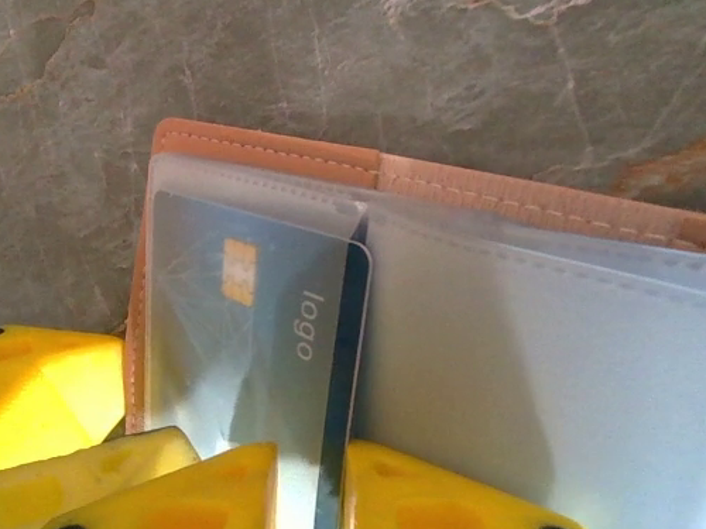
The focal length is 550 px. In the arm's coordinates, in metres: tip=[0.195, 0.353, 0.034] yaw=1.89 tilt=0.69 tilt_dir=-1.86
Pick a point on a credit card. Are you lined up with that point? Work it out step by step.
Credit card: pixel (249, 336)
Spot straight below the gripper: (322, 460)
Offset right in the picture ≈ -0.016 m
Offset up in the picture ≈ 0.020 m
Picture right, in the arm's axes = (cos(yaw), sin(yaw)) = (cos(1.89), sin(1.89)) = (-0.314, 0.949)
Picture up, in the arm's axes = (-sin(yaw), cos(yaw)) = (-0.949, -0.314)
Move = offset right · picture right + offset up · picture up = -0.016 · (-0.314, 0.949) + 0.020 · (-0.949, -0.314) = (-0.014, -0.021) m
Target = tip + move = (0.195, 0.353) + (-0.014, -0.021) = (0.181, 0.332) m
Length of the move = √((-0.014)² + (-0.021)²) = 0.025 m
Lined up (within 0.02 m)? 0.025 ≥ 0.02, so no
